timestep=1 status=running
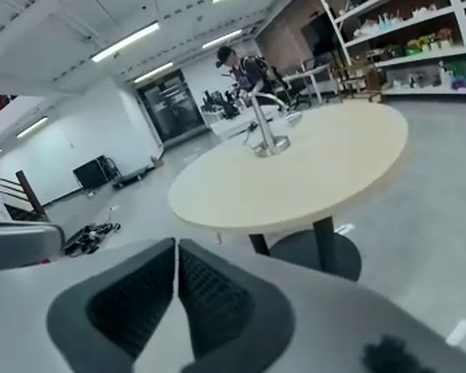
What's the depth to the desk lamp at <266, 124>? 0.79 m.
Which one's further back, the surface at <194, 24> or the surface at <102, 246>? The surface at <194, 24> is further.
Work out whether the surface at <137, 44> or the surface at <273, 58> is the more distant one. My answer is the surface at <273, 58>.
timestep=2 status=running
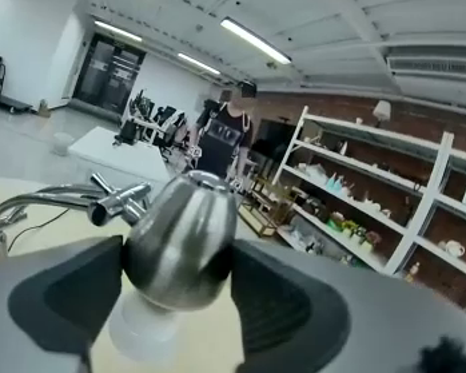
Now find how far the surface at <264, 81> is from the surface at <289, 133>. Around 2.40 m, point to point.
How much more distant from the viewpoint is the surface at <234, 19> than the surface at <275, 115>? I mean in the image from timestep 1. That's about 2.70 m.
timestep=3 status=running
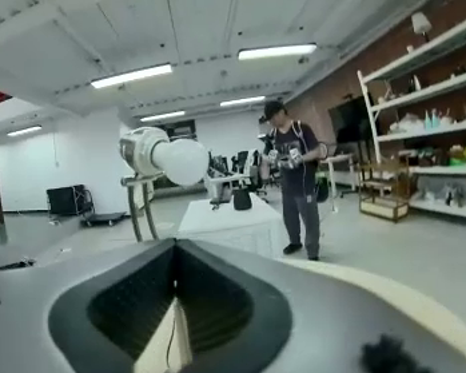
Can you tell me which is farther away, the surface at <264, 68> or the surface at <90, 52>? My answer is the surface at <264, 68>.
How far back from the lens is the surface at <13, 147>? Estimated at 3.19 m.
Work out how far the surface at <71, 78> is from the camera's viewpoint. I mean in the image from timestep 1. Close to 2.85 m.
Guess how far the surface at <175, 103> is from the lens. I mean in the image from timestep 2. 4.75 m.
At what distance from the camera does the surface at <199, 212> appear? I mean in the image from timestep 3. Its depth is about 1.54 m.
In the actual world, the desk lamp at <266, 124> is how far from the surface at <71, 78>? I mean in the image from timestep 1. I'd say 4.45 m.
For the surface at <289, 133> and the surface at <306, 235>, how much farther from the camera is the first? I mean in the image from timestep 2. I'd say 0.63 m.
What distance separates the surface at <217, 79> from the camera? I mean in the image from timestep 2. It's 4.99 m away.
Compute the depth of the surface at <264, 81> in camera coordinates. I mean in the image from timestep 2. 5.16 m.
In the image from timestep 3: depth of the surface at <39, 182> 3.60 m or so.
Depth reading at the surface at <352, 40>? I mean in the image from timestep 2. It's 2.18 m away.
